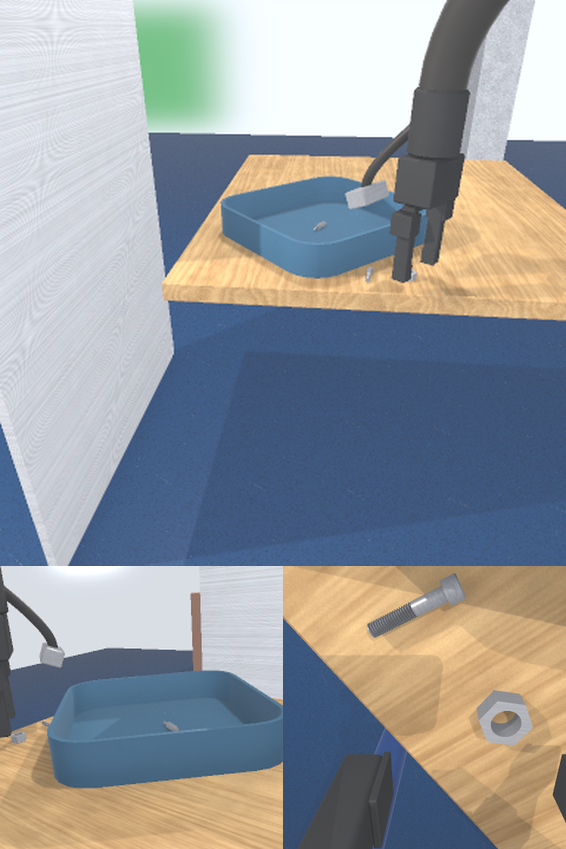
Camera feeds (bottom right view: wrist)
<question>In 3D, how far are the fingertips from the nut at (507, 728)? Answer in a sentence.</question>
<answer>The nut at (507, 728) lies roughly 1 in from the fingertips.</answer>
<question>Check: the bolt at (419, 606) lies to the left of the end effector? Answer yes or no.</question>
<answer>Yes</answer>
